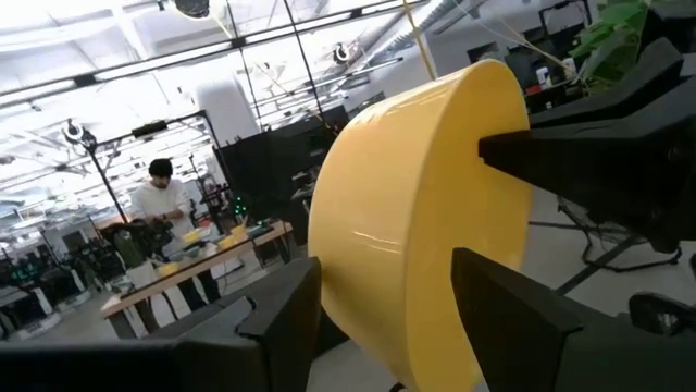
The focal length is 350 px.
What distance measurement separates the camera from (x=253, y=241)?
7.561 ft

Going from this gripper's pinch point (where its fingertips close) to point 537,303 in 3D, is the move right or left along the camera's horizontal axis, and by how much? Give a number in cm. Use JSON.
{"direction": "right", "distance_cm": 2.7}

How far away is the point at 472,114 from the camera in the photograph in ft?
0.48

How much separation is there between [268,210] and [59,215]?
2908 millimetres

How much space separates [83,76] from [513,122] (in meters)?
3.44

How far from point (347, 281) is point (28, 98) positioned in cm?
369.4

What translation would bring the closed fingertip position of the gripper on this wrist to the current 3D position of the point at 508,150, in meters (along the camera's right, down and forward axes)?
(0.059, -0.041, 0.044)

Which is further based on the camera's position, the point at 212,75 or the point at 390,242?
the point at 212,75

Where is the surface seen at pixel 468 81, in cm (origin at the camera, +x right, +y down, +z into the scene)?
(3.9, -4.0, 11.7)

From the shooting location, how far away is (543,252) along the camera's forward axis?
8.172 feet

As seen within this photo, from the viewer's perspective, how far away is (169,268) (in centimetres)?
227.2

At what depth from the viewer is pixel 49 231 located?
3878mm

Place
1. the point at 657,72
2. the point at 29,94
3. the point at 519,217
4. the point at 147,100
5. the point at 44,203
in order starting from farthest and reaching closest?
the point at 44,203 → the point at 147,100 → the point at 29,94 → the point at 519,217 → the point at 657,72

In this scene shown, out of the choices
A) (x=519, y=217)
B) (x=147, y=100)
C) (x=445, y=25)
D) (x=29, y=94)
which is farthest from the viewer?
(x=445, y=25)

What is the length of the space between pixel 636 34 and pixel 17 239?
5252 mm

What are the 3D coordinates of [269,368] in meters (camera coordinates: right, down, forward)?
(-0.014, 0.029, 0.060)

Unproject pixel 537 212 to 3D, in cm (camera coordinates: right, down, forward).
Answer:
(168.8, 11.6, 316.5)

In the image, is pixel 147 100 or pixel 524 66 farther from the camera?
pixel 524 66

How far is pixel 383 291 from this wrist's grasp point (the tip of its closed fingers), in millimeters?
21

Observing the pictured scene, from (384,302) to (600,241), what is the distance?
110.50 inches

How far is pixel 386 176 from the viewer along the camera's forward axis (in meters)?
0.09

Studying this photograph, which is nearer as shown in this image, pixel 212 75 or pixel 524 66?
pixel 212 75

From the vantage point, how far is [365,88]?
4.55m

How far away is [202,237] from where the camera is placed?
240.6 cm

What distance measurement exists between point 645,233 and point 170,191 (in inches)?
117.43

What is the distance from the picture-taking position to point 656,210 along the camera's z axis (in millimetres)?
133

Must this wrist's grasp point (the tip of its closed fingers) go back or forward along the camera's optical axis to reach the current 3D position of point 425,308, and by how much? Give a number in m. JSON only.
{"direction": "forward", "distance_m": 0.042}
